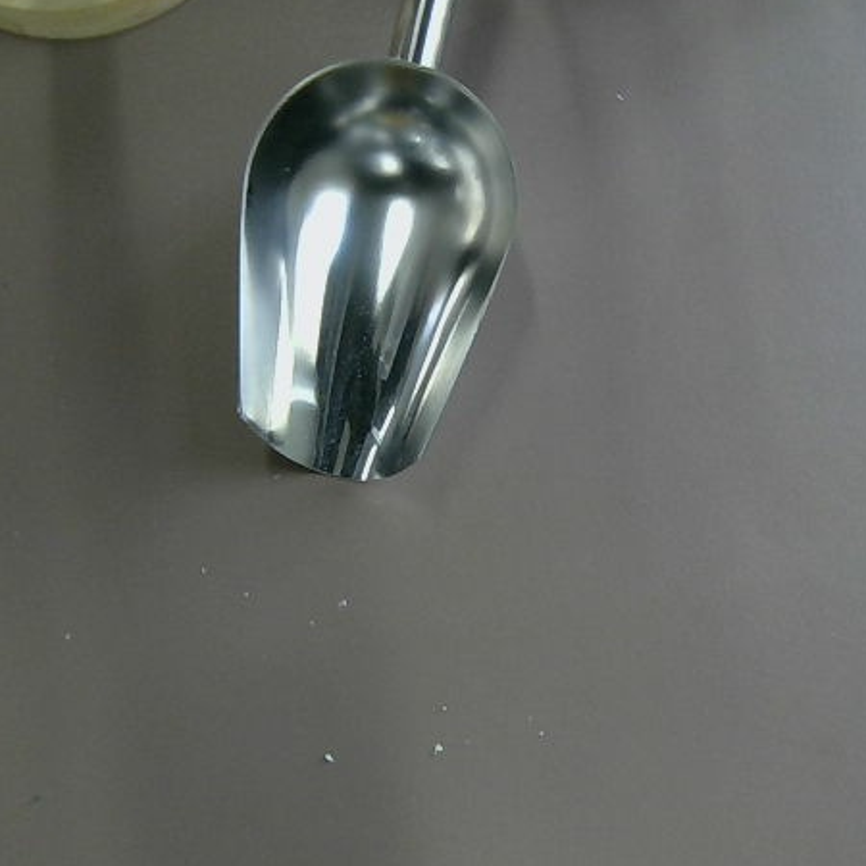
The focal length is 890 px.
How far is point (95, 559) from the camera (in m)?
0.33
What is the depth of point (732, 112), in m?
0.36
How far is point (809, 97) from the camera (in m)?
0.36
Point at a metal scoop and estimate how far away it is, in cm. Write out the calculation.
Location: (376, 266)
Opposite edges: (377, 60), (377, 478)
Size in the image = 478 - 60 = 418 px
True size: about 15.0 cm
Depth = focal length * true size / size in the image = 890 * 15.0 / 418 = 31.9 cm
